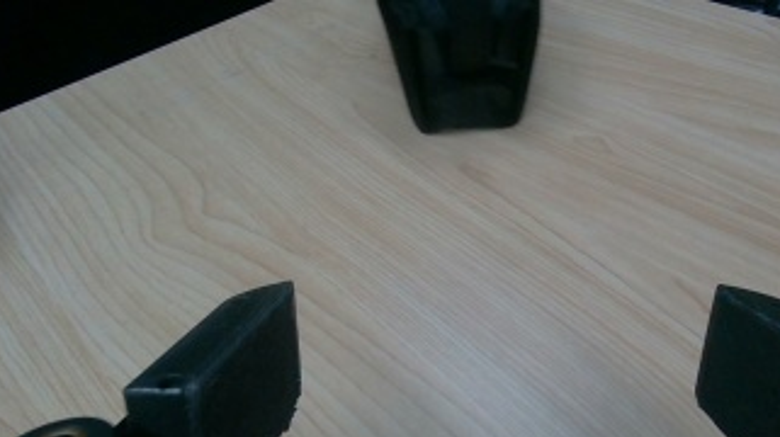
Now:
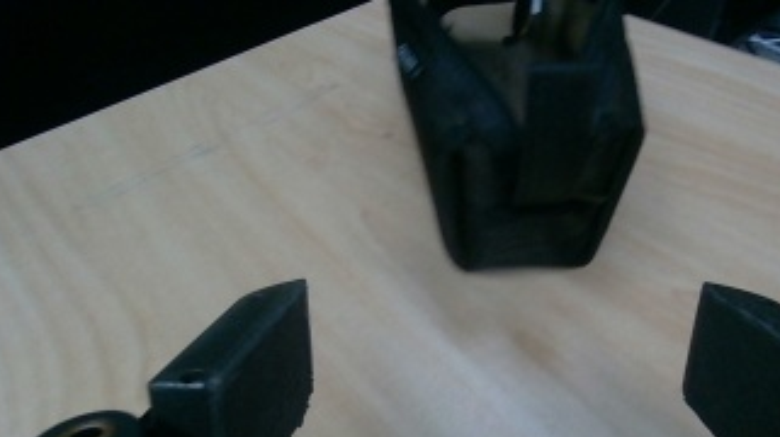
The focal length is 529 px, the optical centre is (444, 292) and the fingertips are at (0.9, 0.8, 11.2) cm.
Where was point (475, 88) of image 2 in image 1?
out of view
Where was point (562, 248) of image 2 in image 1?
[498, 114]
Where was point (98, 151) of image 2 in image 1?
[152, 78]
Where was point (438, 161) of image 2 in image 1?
[400, 41]
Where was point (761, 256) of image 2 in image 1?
[642, 115]
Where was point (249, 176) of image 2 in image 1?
[268, 87]
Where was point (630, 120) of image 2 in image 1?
[526, 3]
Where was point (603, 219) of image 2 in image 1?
[521, 87]
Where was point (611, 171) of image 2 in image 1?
[520, 46]
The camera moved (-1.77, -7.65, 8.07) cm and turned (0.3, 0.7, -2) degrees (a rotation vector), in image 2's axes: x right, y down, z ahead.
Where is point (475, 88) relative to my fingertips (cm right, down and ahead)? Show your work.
Same point in image 1: out of view, so can't triangulate
Depth ≈ 16.5 cm
Right of the camera = (x - centre x) · depth / focal length = (475 - 444) · 16.5 / 529 = 1.0 cm
Down from the camera = (y - centre y) · depth / focal length = (88 - 292) · 16.5 / 529 = -6.4 cm
From the fingertips = (right, down, depth) - fingertips = (1.0, -6.4, 16.5) - (0.9, 0.8, 11.2) = (0.1, -7.2, 5.3) cm
Between the fingers? no
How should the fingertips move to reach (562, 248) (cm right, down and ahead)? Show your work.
Same point in image 1: (498, 114)
Lens distortion: small
Without the rotation = (498, 114) rotated by (-0.3, -0.7, 2) degrees = (497, 119)
Disparity in y = 119 - 248 = -129 px
Pixels from centre = 119 - 292 = -173 px
Depth = (focal length · move down - pixels from centre · move ahead) / disparity = (529 · (-7.65) - (-173) · 8.07) / (-129) = (-4046.85 - (-1396.11)) / (-129) = -2650.74 / (-129) = 20.5 cm
Right of the camera = (x - centre x) · depth / focal length = (562 - 444) · 20.5 / 529 = 4.6 cm
Down from the camera = (y - centre y) · depth / focal length = (248 - 292) · 20.5 / 529 = -1.7 cm
From the fingertips = (right, down, depth) - fingertips = (4.6, -1.7, 20.5) - (0.9, 0.8, 11.2) = (3.7, -2.5, 9.3) cm
Between the fingers? no
